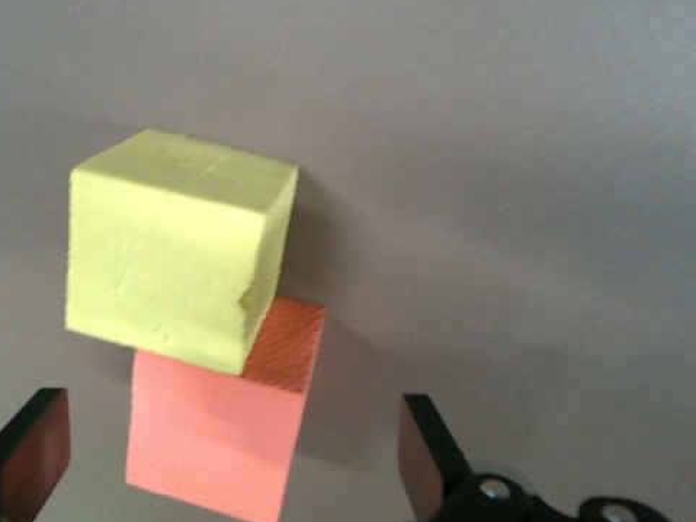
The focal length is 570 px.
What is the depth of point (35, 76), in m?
0.23
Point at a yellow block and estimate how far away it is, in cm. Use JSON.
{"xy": [176, 250], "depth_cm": 17.3}
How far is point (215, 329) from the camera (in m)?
0.18
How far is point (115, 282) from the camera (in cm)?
18.3
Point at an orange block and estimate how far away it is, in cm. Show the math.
Location: (223, 416)
Endpoints: (131, 379), (301, 419)
Apparent size = √((301 − 131)² + (419 − 379)²) = 175 px
Physical size ≈ 6.1 cm
Distance = focal length × physical size / apparent size = 570 × 6.1 / 175 = 19.9 cm
